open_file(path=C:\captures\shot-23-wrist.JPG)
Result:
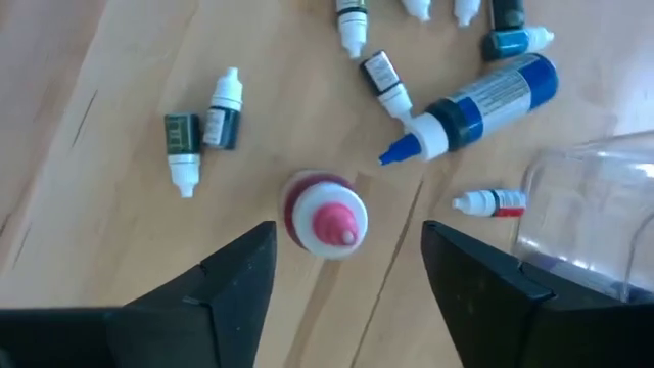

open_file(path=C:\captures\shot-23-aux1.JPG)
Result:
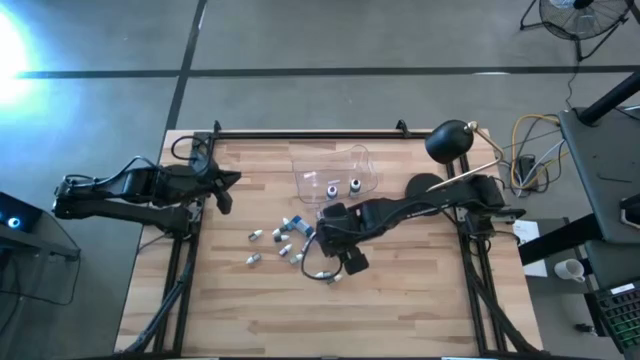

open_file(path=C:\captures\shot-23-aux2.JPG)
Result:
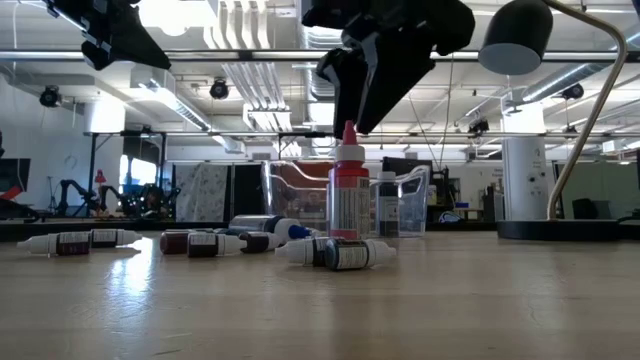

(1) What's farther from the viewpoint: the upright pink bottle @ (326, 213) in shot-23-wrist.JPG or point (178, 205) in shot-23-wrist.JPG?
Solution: point (178, 205) in shot-23-wrist.JPG
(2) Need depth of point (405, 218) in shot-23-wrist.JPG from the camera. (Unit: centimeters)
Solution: 22.7
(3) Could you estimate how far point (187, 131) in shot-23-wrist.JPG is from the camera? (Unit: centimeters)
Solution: 18.5
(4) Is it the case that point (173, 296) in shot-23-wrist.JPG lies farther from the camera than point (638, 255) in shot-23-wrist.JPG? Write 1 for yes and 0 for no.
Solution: 0
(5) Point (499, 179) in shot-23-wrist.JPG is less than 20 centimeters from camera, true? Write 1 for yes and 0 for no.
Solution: 0
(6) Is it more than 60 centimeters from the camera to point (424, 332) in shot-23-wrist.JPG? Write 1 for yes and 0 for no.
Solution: 0
